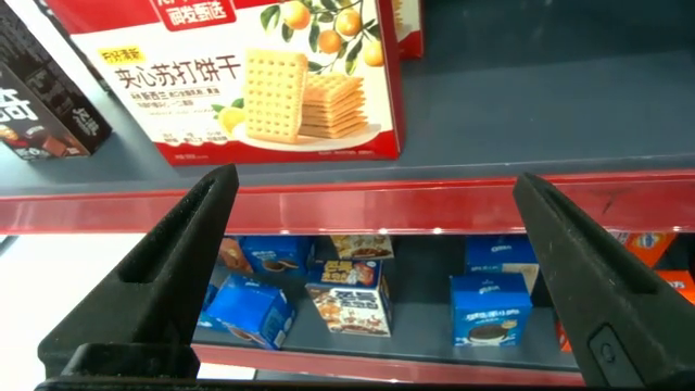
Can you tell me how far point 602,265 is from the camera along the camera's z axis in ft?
0.280

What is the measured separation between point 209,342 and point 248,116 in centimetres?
51.6

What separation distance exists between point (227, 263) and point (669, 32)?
0.697 meters

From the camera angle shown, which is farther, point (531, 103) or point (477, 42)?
point (477, 42)

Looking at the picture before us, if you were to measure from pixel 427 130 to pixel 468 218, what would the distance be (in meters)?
0.073

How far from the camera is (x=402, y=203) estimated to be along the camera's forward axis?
9.73 inches

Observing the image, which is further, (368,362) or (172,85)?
(368,362)

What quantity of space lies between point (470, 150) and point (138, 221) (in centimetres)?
27.8

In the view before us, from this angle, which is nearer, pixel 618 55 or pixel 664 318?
pixel 664 318

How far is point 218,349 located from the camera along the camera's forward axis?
2.017 feet

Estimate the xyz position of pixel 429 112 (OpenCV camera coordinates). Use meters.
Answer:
(0.065, -0.069, 0.282)

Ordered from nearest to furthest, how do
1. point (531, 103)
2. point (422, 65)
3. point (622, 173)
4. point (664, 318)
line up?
1. point (664, 318)
2. point (622, 173)
3. point (531, 103)
4. point (422, 65)

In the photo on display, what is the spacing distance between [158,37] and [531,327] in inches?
23.17

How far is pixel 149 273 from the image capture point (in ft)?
0.277

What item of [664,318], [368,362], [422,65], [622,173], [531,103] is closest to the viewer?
[664,318]

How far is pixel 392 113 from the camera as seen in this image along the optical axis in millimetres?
225

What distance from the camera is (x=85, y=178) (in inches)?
12.66

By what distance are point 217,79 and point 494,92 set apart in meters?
0.208

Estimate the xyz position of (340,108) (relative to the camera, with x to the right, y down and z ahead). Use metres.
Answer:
(-0.004, -0.058, 0.226)

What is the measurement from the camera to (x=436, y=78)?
311 mm

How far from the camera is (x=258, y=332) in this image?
546 mm

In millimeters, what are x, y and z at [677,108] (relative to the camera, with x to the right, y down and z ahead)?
(220, -61, 235)

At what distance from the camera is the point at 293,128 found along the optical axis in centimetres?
24.5
